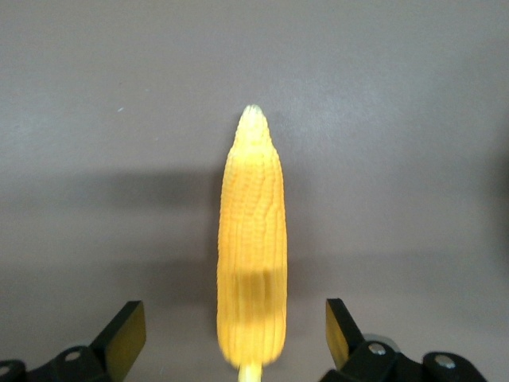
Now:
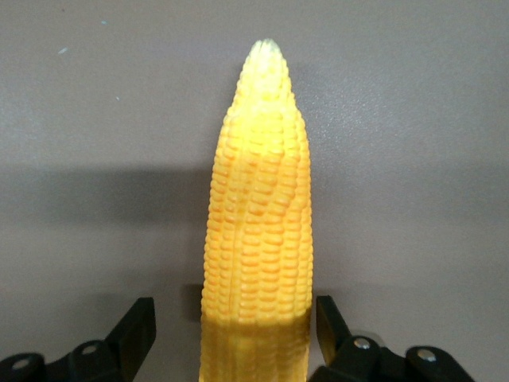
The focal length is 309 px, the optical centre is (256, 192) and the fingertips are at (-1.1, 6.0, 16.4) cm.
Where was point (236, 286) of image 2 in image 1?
[238, 258]
